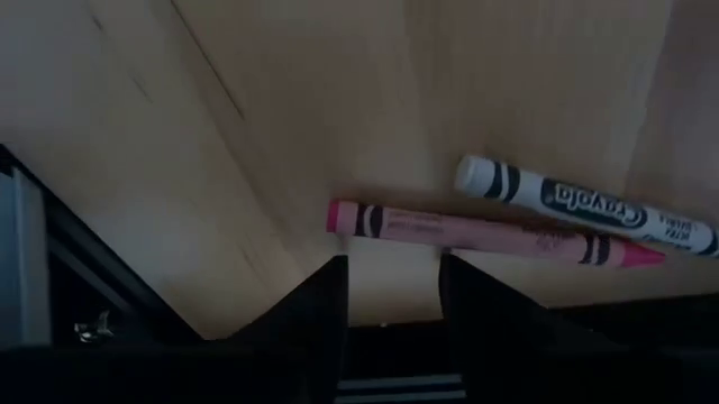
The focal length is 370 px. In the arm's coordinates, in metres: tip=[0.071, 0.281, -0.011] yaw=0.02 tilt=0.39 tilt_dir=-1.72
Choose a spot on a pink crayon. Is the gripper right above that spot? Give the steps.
Pink crayon: at (482, 229)
Going straight down, the gripper lands at: (398, 265)
Offset right in the picture ≈ 0.019 m
Offset up in the picture ≈ 0.022 m
Picture right, in the arm's axes = (cos(yaw), sin(yaw)) = (cos(0.02), sin(0.02)) = (1.000, 0.020)
Picture up, in the arm's axes = (-sin(yaw), cos(yaw)) = (-0.020, 1.000)
Move = offset right × picture right + offset up × picture up = 0.019 × (1.000, 0.020) + 0.022 × (-0.020, 1.000) = (0.019, 0.022) m
New position = tip + move = (0.071, 0.281) + (0.019, 0.022) = (0.090, 0.303) m
Distance to move = √(0.019² + 0.022²) = 0.029 m
Lined up (within 0.02 m)? 0.029 ≥ 0.02, so no
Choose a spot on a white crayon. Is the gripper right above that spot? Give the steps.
White crayon: at (585, 207)
Going straight down, the gripper lands at: (398, 265)
Offset right in the picture ≈ 0.042 m
Offset up in the picture ≈ 0.030 m
Picture right, in the arm's axes = (cos(yaw), sin(yaw)) = (cos(0.02), sin(0.02)) = (1.000, 0.020)
Picture up, in the arm's axes = (-sin(yaw), cos(yaw)) = (-0.020, 1.000)
Move = offset right × picture right + offset up × picture up = 0.042 × (1.000, 0.020) + 0.030 × (-0.020, 1.000) = (0.041, 0.031) m
New position = tip + move = (0.071, 0.281) + (0.041, 0.031) = (0.112, 0.312) m
Distance to move = √(0.041² + 0.031²) = 0.051 m
Lined up (within 0.02 m)? 0.051 ≥ 0.02, so no
